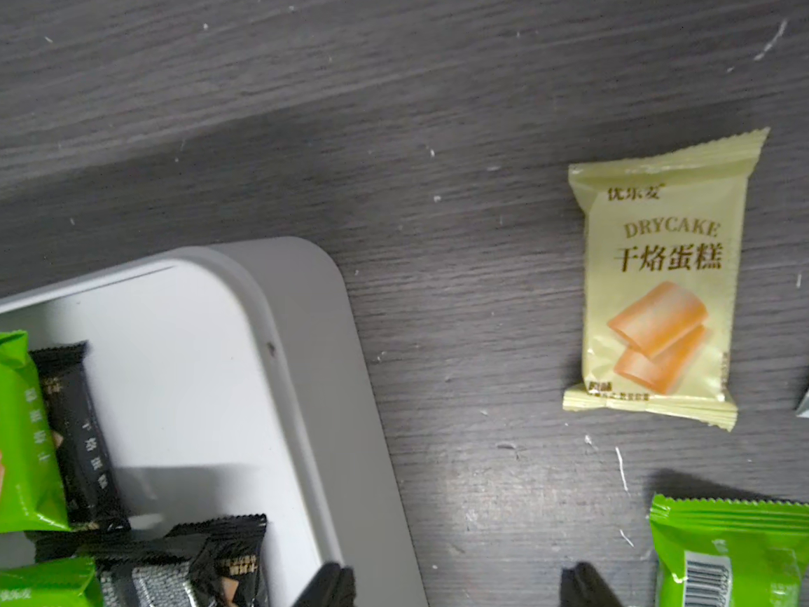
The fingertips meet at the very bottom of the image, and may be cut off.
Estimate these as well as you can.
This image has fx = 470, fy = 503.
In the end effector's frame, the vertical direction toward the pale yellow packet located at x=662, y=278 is up.
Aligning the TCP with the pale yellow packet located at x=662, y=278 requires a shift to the right.
